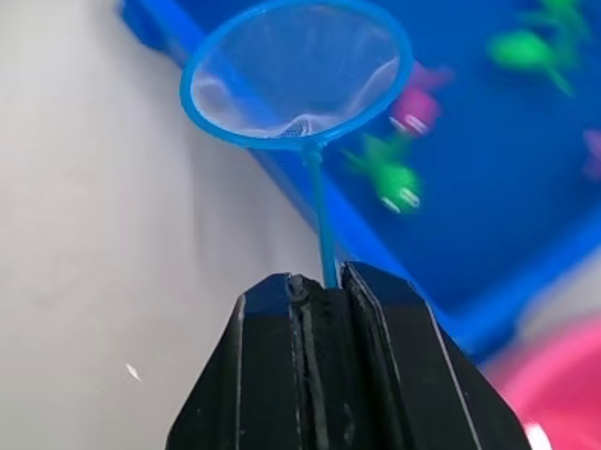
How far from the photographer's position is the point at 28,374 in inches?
10.03

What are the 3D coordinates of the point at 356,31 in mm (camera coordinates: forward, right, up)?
(188, 18, 61)

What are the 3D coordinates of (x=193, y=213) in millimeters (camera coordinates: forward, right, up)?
(276, -49, 5)

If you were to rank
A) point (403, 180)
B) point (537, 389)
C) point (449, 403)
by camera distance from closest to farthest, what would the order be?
point (449, 403) < point (537, 389) < point (403, 180)

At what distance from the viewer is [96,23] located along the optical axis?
334 mm

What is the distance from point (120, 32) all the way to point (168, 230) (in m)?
0.126

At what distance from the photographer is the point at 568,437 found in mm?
202

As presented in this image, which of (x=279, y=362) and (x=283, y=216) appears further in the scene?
(x=283, y=216)

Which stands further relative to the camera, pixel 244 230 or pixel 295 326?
pixel 244 230

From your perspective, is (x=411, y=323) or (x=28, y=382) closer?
(x=411, y=323)

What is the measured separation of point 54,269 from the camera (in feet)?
0.908

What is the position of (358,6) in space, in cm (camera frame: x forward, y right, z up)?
(18.8, 1.8, 6.8)

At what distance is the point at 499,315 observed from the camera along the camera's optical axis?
16.9 centimetres

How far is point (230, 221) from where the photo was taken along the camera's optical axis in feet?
0.885

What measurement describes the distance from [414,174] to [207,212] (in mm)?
95

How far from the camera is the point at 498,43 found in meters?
0.265

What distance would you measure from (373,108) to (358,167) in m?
0.091

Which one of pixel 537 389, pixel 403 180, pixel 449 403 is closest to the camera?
pixel 449 403

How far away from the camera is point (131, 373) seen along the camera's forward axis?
24.9cm

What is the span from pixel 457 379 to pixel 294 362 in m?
0.018

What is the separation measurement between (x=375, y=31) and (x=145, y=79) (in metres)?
0.164

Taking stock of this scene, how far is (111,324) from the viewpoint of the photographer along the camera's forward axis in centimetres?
26.0

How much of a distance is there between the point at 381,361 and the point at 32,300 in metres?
0.246
